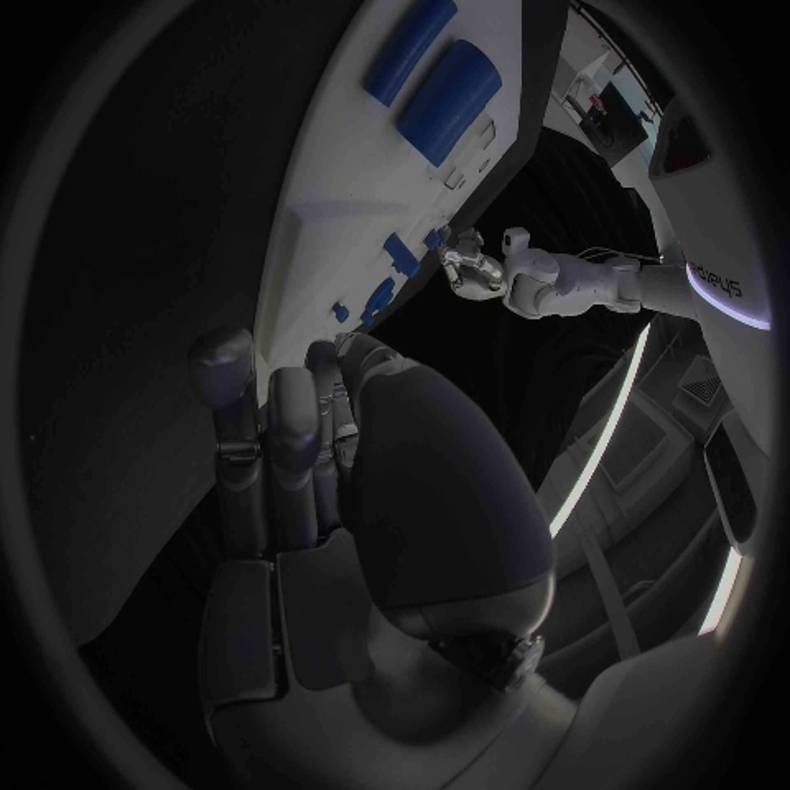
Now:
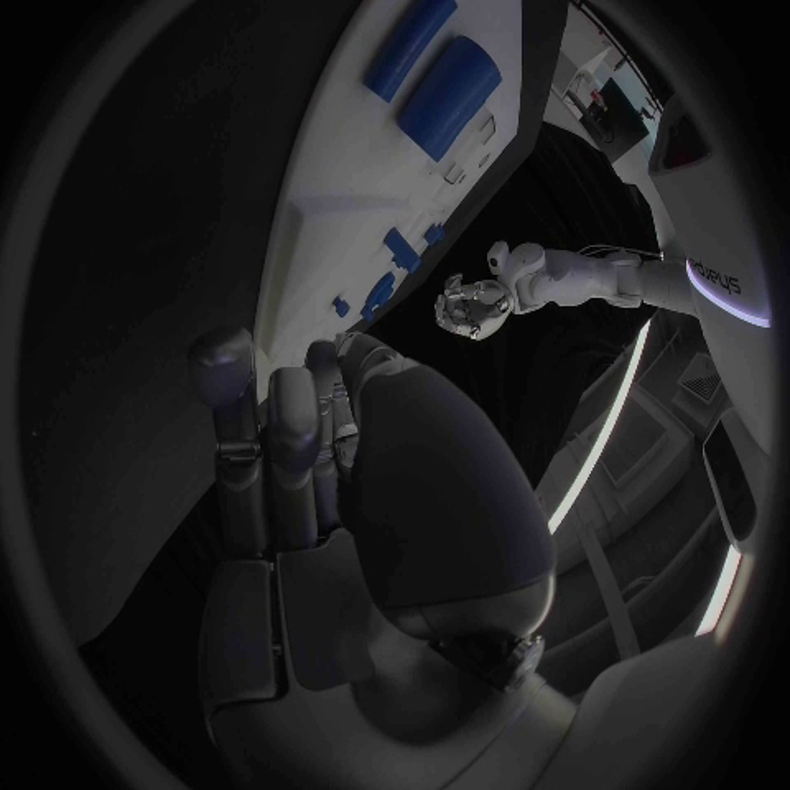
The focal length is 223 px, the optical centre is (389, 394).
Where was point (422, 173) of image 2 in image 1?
[421, 178]
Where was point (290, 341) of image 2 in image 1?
[289, 346]
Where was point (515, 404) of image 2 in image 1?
[515, 408]
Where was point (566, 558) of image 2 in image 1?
[567, 563]
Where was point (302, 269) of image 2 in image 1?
[301, 274]
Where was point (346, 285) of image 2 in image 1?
[346, 290]
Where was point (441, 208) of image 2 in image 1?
[441, 213]
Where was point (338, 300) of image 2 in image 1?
[337, 305]
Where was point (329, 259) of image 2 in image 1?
[329, 264]
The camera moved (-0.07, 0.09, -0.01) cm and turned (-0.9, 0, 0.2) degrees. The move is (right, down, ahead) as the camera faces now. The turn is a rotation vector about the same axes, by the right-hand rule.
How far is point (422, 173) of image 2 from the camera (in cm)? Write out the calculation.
In image 1: (421, 178)
Lens distortion: too large to triangulate
Depth ~ 16.0 cm
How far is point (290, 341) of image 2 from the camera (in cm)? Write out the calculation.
In image 1: (289, 346)
Lens distortion: small
With the camera's turn undone = (289, 346) rotated by (0.9, 0, -0.2) degrees = (288, 343)
Shift in x = 288 - 290 = -2 px, too small to triangulate
Depth ~ 17.6 cm
